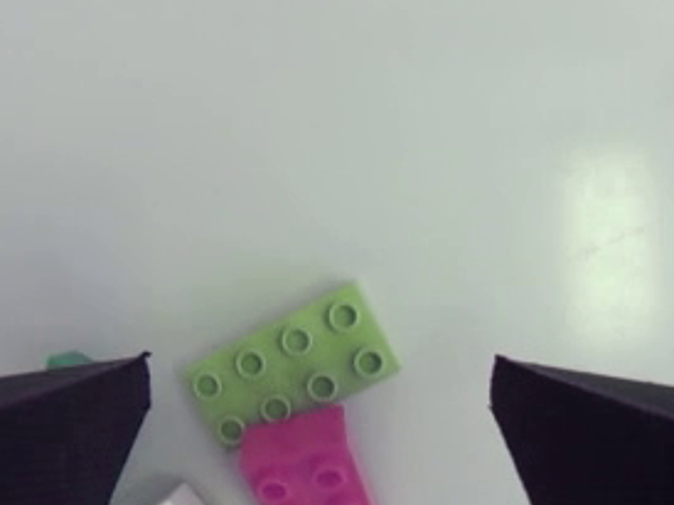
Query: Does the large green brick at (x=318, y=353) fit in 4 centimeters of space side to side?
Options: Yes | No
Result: Yes
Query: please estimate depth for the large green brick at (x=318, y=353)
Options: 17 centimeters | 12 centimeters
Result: 17 centimeters
